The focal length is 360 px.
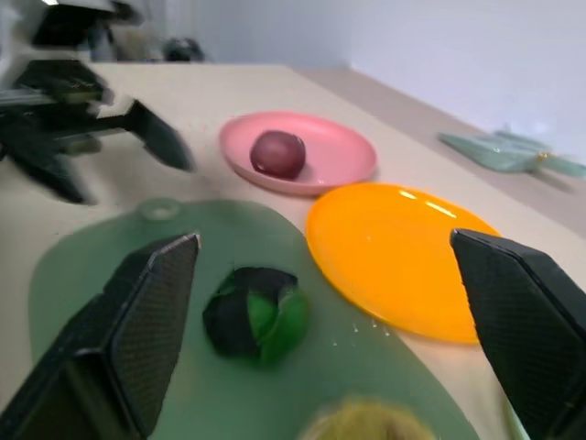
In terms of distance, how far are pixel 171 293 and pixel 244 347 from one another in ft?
0.425

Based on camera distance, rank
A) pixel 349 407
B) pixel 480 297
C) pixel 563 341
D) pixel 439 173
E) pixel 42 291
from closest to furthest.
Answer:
pixel 563 341
pixel 480 297
pixel 349 407
pixel 42 291
pixel 439 173

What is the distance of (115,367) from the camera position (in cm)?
5.7

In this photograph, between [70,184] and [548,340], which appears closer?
[548,340]

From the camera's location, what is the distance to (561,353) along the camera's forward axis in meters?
0.061

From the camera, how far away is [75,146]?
24.3 centimetres

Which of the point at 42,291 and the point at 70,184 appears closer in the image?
the point at 70,184

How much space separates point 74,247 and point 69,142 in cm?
9.1

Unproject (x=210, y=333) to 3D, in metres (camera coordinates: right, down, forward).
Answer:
(-0.044, 0.065, 0.204)

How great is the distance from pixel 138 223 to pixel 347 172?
0.246m

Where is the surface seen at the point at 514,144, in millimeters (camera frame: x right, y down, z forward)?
(358, -118, 566)

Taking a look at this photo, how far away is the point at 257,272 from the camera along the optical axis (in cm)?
21.6

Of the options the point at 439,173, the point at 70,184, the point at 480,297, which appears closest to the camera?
the point at 480,297

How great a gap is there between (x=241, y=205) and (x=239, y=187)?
3.4 cm

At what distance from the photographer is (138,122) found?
264 millimetres

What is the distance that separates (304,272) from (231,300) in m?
0.105

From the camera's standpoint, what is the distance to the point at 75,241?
290 millimetres

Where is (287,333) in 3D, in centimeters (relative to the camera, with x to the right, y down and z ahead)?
(0.0, 6.6, 20.9)

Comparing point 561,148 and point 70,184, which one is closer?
point 70,184

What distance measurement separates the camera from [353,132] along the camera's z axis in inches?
19.70

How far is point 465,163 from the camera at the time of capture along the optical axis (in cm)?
52.4

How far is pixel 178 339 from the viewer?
3.25 inches

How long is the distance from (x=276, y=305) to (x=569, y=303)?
0.156 m
